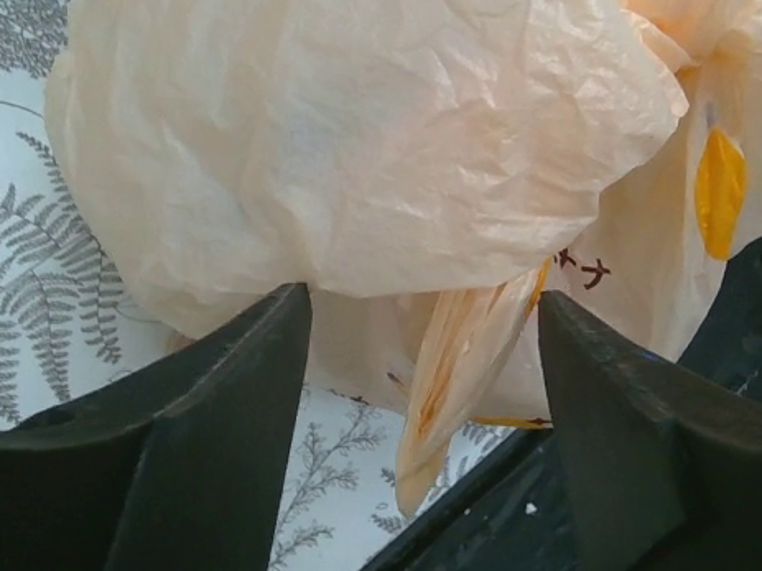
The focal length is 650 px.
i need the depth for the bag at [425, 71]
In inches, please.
Depth: 5.0in.
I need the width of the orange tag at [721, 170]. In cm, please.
Around 1.1cm, I'd say.
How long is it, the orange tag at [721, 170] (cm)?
Around 2.9cm, longest side.
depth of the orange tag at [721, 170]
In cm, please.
The orange tag at [721, 170] sits about 15.1cm away.
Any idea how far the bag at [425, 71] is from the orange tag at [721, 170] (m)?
Around 0.076m, point to point.
